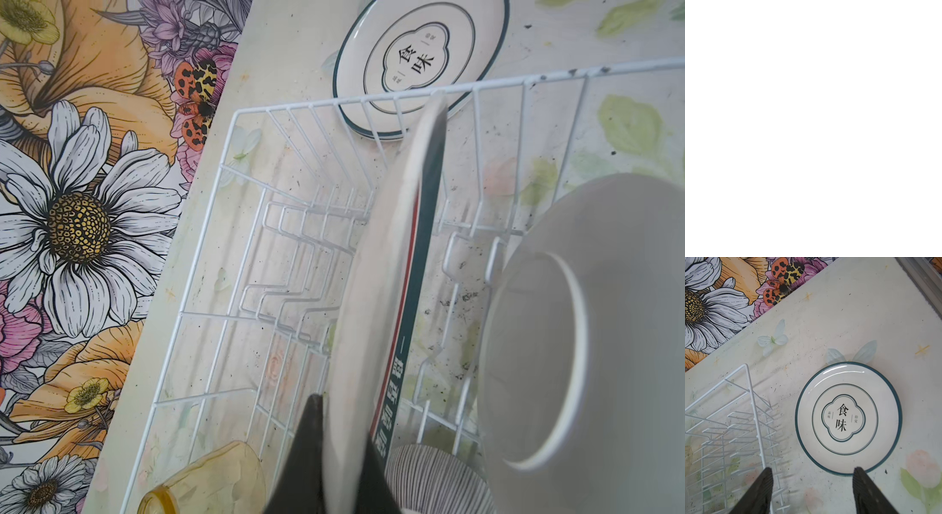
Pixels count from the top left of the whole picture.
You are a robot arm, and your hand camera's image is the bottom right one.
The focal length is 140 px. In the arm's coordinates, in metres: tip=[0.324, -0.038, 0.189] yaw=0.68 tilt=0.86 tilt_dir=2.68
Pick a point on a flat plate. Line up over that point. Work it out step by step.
Flat plate: pixel (848, 418)
Going straight down, the gripper lands at: (854, 453)
Error right in the picture ~ -0.006 m
Error up in the picture ~ 0.054 m
Picture right, in the arm's axes = (cos(yaw), sin(yaw)) = (cos(0.68), sin(0.68)) = (0.778, 0.629)
Picture up, in the arm's axes = (-sin(yaw), cos(yaw)) = (-0.629, 0.778)
Move = error right * picture right + error up * picture up = -0.006 * (0.778, 0.629) + 0.054 * (-0.629, 0.778) = (-0.039, 0.038) m
Target = tip + move = (0.324, -0.038) + (-0.039, 0.038) = (0.285, 0.000) m
Length of the move = sqrt((-0.039)**2 + 0.038**2) = 0.054 m
Lined up already (within 0.02 m)? 0.054 >= 0.02, so no
